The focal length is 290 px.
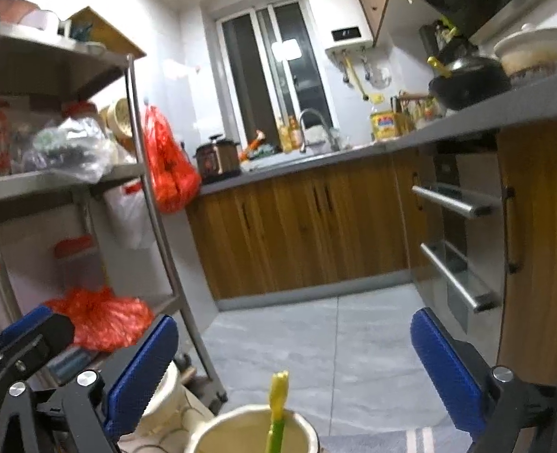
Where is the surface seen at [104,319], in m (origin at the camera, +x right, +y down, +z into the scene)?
(-0.427, 0.221, 0.594)

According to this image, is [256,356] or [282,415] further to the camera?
[256,356]

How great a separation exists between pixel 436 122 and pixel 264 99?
178.1 cm

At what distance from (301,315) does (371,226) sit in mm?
602

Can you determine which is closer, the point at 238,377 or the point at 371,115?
the point at 238,377

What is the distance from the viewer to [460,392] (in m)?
0.063

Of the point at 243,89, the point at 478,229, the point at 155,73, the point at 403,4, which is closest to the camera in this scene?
the point at 478,229

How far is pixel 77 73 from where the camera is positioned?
660 millimetres

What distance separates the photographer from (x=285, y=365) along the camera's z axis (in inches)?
43.88

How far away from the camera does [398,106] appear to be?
1.625m

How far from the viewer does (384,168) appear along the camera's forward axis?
140.1 centimetres

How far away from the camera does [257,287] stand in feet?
5.540

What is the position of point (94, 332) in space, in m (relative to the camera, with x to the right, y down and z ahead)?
(-0.428, 0.238, 0.543)

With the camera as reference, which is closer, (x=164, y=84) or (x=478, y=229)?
(x=478, y=229)

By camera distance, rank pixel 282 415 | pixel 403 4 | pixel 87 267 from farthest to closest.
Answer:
pixel 403 4
pixel 87 267
pixel 282 415

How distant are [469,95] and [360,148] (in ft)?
2.269

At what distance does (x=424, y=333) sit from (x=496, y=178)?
459 mm

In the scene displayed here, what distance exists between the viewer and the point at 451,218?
2.254 ft

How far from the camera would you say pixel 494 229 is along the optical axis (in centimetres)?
43.6

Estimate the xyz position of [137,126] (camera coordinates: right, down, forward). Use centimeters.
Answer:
(-44.0, -31.2, 79.5)

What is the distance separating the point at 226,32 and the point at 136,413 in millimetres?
2641

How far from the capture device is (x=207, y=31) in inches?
73.98

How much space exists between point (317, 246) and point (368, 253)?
0.280 meters
